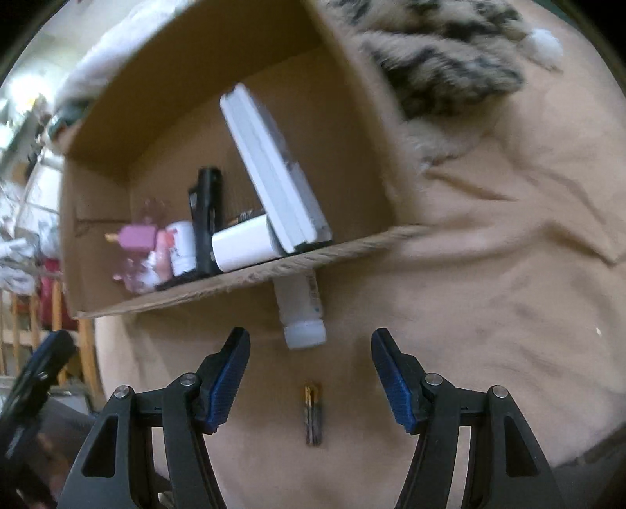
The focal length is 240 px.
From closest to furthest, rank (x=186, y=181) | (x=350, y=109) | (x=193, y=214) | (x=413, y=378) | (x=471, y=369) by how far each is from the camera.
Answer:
(x=413, y=378)
(x=471, y=369)
(x=350, y=109)
(x=193, y=214)
(x=186, y=181)

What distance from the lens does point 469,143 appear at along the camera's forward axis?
0.125 metres

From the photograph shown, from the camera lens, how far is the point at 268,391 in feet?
0.504

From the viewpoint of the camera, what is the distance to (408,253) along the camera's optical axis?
0.135m

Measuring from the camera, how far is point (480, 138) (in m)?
0.124

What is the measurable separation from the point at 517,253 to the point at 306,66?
205 mm

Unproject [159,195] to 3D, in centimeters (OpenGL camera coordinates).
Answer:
(-15.9, 8.0, -20.6)

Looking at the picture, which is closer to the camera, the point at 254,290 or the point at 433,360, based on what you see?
the point at 433,360

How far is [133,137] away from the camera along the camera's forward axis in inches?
6.84

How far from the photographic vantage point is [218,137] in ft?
0.580

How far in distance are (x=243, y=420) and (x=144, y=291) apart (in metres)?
0.147

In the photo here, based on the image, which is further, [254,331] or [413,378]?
[254,331]

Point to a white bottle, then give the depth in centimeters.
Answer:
(299, 313), 13.7 centimeters

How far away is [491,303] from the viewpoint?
11.2cm

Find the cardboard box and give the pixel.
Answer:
(242, 280)

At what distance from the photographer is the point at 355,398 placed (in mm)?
134

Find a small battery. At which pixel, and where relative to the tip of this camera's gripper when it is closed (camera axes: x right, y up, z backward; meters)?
(313, 413), offset (0.000, -0.057, -0.011)

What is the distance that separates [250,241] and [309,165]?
0.069m

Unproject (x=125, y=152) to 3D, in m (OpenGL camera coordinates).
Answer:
(-0.213, 0.137, -0.189)

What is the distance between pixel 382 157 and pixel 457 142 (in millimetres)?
57
